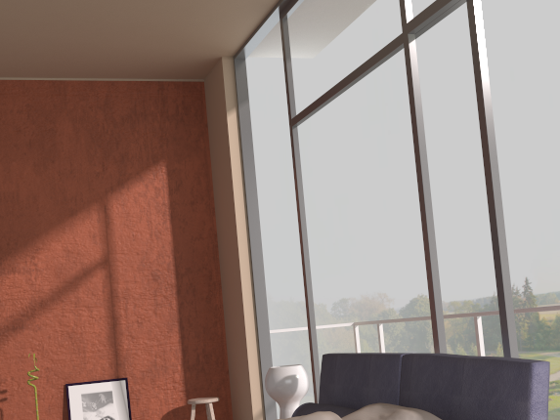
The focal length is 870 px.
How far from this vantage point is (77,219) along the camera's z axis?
21.8 feet

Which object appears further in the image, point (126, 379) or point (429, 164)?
point (429, 164)

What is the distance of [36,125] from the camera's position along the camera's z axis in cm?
667

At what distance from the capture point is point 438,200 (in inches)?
904

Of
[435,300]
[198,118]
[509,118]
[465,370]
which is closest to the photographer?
[465,370]

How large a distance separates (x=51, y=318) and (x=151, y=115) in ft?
5.84

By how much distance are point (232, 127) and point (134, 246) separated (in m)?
1.21

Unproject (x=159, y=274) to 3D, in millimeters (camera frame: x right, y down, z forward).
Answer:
(-942, 510, 6783)

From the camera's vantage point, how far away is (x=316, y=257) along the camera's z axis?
24037 millimetres

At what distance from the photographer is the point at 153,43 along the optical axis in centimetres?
619

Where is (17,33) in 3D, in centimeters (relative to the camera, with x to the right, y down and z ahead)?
(-171, -115, 577)

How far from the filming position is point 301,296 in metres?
24.1

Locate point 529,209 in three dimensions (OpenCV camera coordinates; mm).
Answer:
(6363, -9, 22102)

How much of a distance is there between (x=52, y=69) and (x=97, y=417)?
2.62 meters

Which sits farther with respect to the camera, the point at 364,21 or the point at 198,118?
the point at 364,21

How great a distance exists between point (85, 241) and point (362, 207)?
1747 cm

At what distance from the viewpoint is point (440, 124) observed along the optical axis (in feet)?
75.9

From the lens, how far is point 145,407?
259 inches

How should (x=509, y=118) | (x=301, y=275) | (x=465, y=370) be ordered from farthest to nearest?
(x=301, y=275)
(x=509, y=118)
(x=465, y=370)

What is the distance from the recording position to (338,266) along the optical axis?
23.8 meters

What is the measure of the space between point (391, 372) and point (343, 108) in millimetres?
21180

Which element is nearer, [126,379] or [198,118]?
[126,379]

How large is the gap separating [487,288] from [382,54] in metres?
18.8
